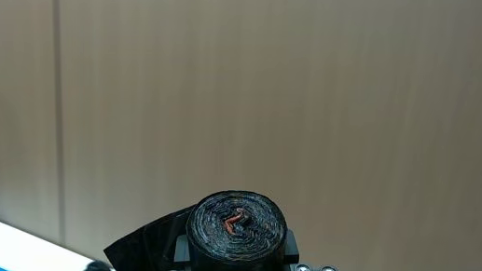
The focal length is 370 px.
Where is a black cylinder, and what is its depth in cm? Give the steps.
Location: (235, 227)
Endpoints: (191, 259), (283, 251)
Size in pixels = √((283 - 191)² + (259 - 251)²) = 92 px
Physical size ≈ 3.3 cm
Distance = focal length · physical size / size in pixels = 370 · 3.3 / 92 = 13.3 cm
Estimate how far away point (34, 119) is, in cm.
68.7
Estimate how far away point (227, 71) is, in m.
0.507
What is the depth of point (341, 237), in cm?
48.3
